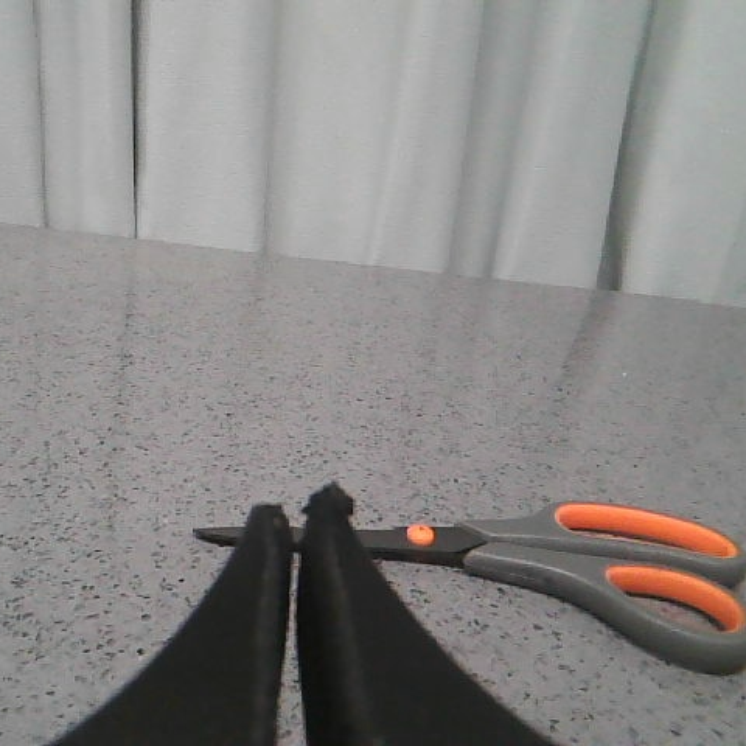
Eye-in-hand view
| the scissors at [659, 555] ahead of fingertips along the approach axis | 13.8 cm. |
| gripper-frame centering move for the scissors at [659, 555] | Right by 13.4 cm, down by 10.0 cm. |
